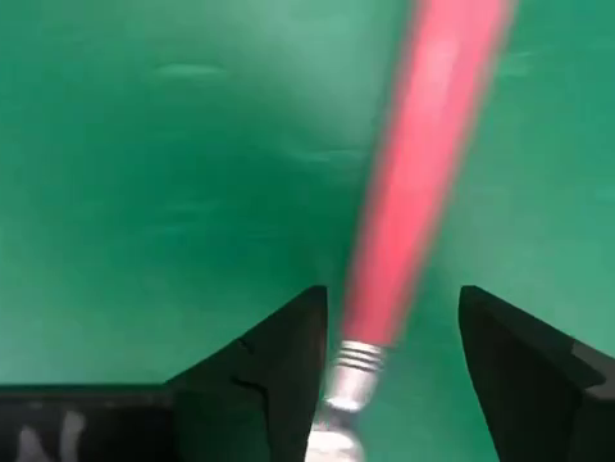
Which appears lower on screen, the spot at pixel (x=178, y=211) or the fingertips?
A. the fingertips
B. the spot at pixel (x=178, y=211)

A. the fingertips

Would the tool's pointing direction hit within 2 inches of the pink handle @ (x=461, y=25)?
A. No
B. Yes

A. No

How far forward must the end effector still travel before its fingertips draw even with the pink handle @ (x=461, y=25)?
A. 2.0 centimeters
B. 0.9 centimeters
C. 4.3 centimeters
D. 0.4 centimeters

A. 2.0 centimeters

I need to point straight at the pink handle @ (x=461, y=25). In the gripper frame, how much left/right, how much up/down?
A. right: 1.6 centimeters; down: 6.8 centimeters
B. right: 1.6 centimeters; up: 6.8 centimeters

B. right: 1.6 centimeters; up: 6.8 centimeters

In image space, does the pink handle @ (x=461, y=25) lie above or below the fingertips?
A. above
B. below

A. above

